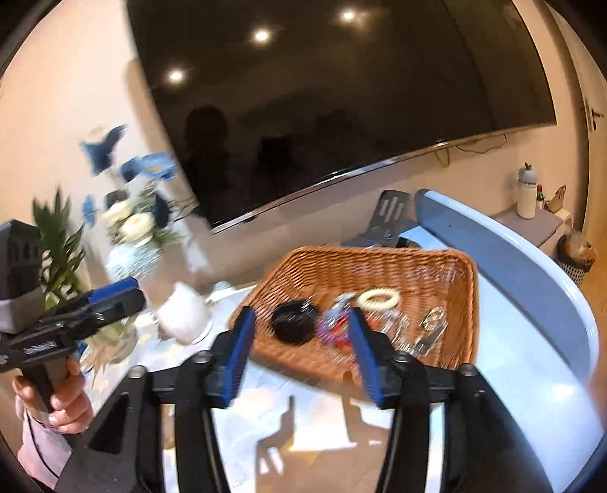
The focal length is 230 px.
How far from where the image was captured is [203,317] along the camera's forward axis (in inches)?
15.51

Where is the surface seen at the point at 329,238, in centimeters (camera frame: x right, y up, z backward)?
(5.5, 3.0, -48.4)

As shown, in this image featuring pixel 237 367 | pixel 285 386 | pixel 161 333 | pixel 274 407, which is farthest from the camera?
pixel 161 333

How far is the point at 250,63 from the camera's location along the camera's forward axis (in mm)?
231

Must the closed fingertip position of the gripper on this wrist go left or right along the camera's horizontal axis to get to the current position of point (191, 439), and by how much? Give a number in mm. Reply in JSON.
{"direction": "left", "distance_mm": 29}

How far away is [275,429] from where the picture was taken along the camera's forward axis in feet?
0.68

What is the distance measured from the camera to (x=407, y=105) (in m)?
0.27

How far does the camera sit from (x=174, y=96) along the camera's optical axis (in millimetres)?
238

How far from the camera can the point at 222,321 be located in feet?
1.31

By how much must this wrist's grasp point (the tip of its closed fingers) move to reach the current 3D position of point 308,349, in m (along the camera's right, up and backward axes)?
(0.005, -0.082, -0.139)

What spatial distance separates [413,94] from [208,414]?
406 mm

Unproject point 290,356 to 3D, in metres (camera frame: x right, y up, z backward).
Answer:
(-0.012, -0.102, -0.215)

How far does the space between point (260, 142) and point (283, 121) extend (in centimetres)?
4.3

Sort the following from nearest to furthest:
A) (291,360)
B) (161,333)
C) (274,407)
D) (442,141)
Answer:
(291,360) → (274,407) → (442,141) → (161,333)

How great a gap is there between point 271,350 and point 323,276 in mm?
170

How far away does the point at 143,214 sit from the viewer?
0.28 meters

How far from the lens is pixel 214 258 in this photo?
1.576 ft

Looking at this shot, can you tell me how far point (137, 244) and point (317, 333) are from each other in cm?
27.8

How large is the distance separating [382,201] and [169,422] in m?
0.49

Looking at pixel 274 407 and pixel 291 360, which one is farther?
pixel 274 407

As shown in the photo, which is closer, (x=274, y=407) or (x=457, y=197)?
(x=274, y=407)

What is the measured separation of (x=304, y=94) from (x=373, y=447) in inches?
16.27

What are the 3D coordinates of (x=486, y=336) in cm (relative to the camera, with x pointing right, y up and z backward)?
(21.6, -9.9, -19.8)

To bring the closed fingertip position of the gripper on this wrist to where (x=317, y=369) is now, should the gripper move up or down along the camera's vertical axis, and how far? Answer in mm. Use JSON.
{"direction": "down", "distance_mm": 70}

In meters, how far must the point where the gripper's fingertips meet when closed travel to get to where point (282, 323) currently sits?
0.15

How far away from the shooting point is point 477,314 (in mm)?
170

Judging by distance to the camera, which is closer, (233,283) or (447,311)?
(447,311)
